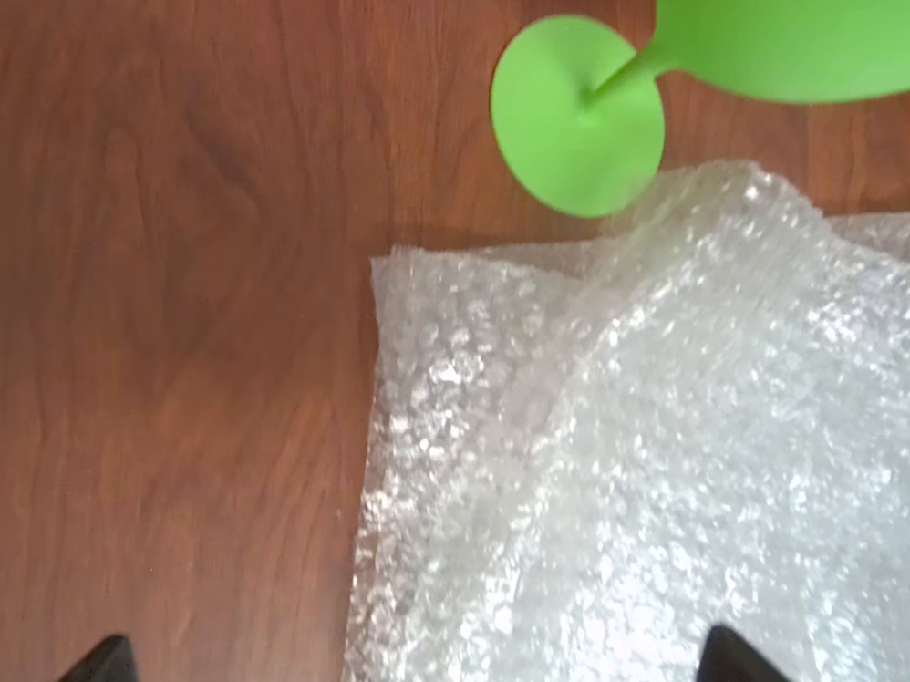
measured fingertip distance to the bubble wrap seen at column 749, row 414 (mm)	188
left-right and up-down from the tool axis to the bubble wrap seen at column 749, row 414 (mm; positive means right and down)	[124, 57]
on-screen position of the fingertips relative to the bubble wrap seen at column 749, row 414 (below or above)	below
